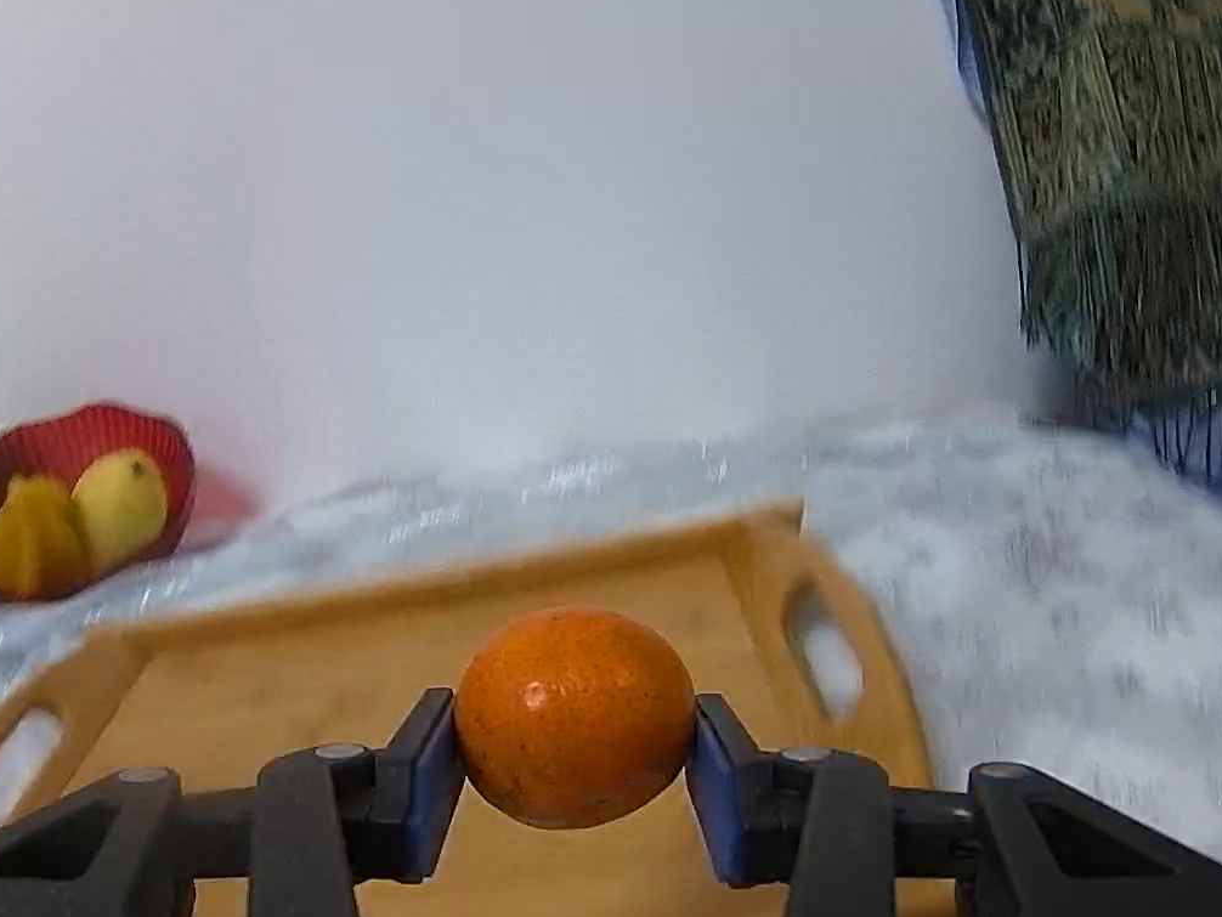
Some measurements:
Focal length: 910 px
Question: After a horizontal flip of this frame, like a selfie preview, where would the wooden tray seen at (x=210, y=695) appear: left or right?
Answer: Right

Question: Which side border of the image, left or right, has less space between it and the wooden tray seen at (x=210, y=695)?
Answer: Left

